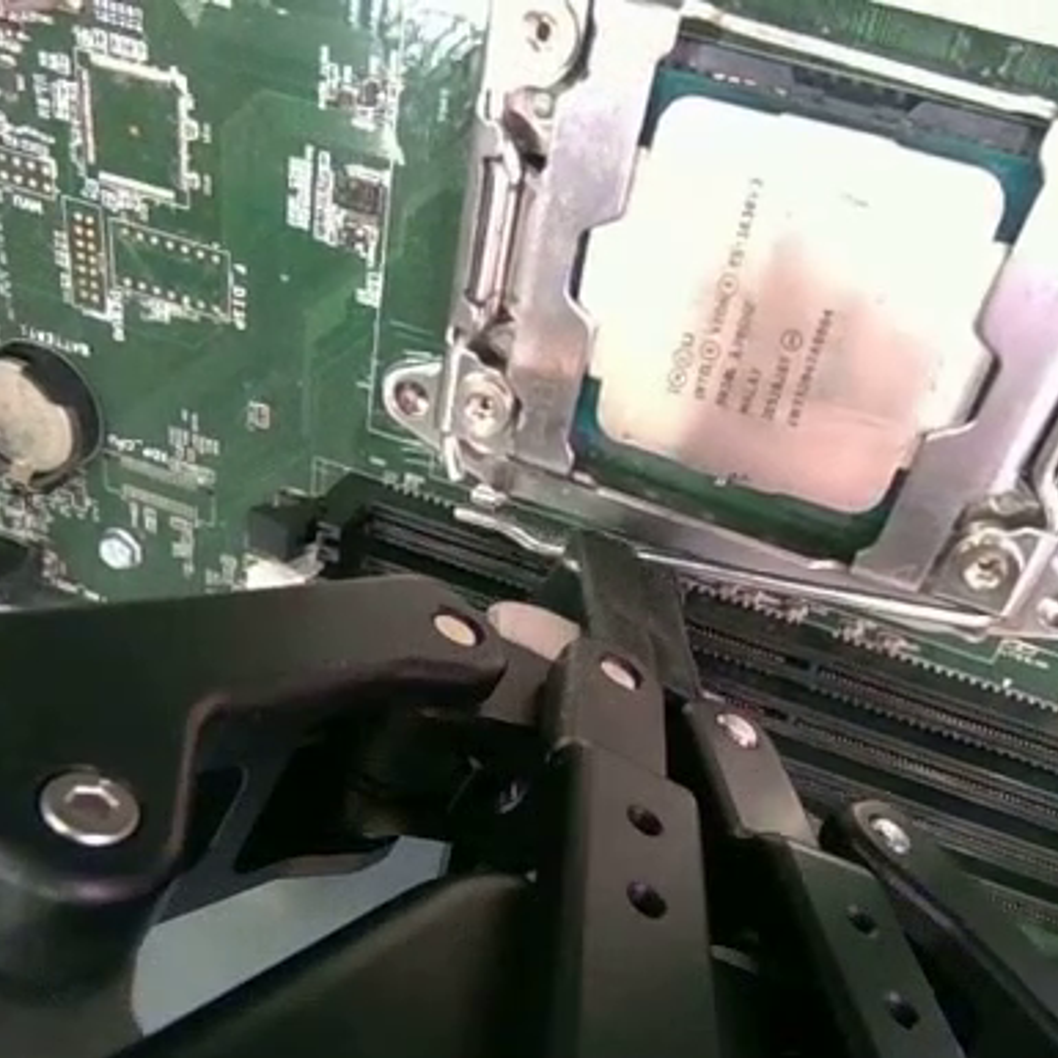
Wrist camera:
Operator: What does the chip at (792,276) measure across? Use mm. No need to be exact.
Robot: Just about 49 mm.
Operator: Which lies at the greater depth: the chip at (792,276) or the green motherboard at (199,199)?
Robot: The green motherboard is farther.
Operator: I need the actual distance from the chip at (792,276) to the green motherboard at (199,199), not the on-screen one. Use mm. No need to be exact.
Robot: roughly 85 mm
